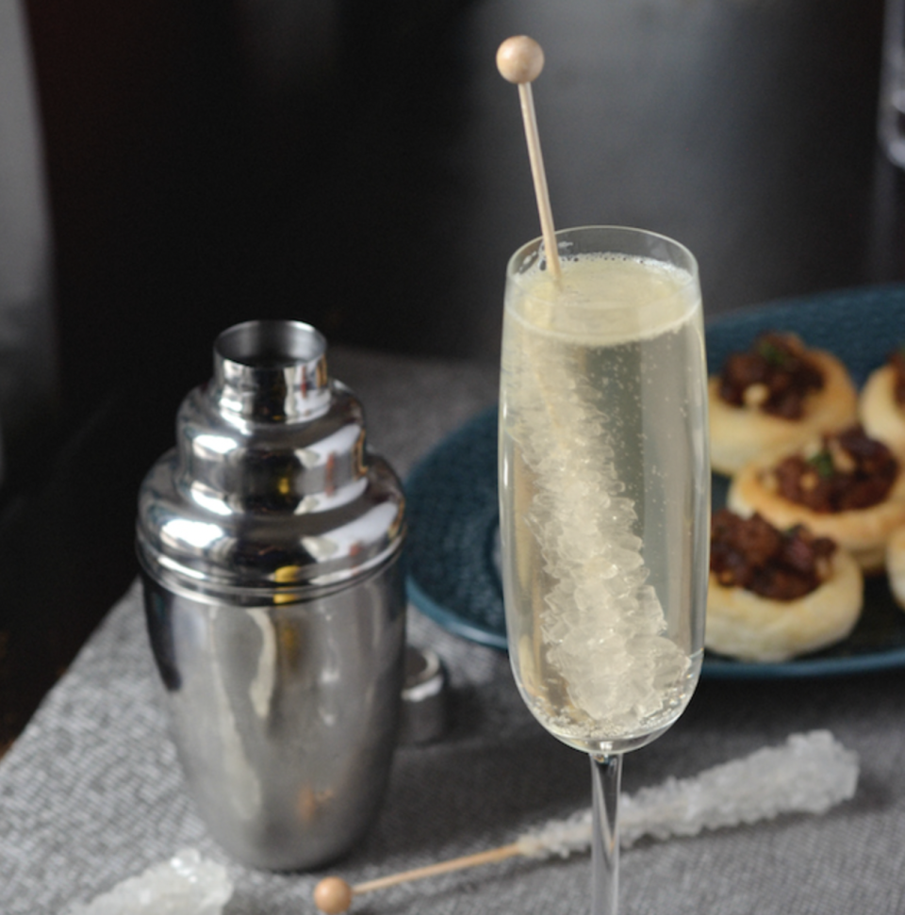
the puff pastry tart seen at 777,590 width: 0.06 m
the sparkling drink - width: 0.05 m
true width of the stainless steel cocktail shaker: 0.08 m
closer to viewer the shaker cap seen at 270,476 vs the small metal cap seen at 423,697: The shaker cap
range the sparkling drink seen at 605,490 to the wooden stick seen at 523,74: 0.11 m
the shaker cap seen at 270,476 grasp width: 0.08 m
